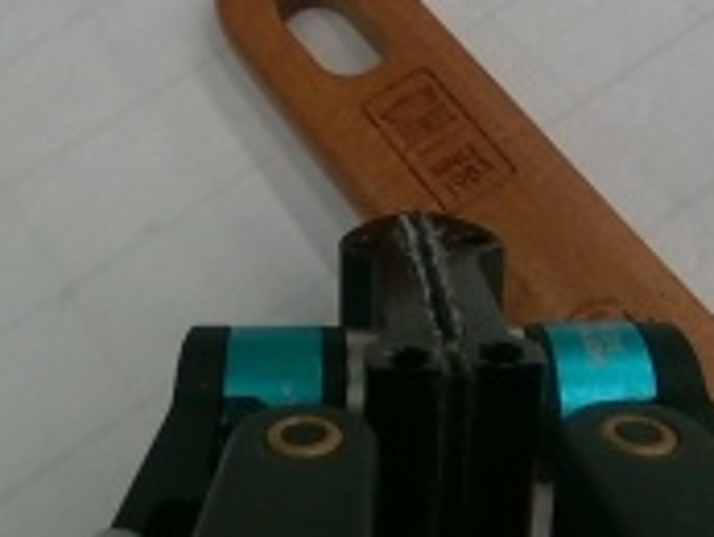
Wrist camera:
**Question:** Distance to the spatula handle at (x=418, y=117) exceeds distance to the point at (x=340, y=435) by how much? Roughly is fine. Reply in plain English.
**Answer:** Subtracting the depth of the point at (x=340, y=435) from that of the spatula handle at (x=418, y=117) gives 54 mm.

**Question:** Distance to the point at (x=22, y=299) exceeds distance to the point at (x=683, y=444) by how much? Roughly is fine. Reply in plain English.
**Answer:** Subtracting the depth of the point at (x=683, y=444) from that of the point at (x=22, y=299) gives 51 mm.

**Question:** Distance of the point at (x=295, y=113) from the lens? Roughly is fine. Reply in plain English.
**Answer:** The scene depth at the point at (x=295, y=113) is 124 mm.

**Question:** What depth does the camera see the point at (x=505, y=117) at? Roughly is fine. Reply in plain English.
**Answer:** Looking through the camera, the point at (x=505, y=117) is about 122 mm away.

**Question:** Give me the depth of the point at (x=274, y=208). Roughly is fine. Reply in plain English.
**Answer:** Looking through the camera, the point at (x=274, y=208) is about 121 mm away.

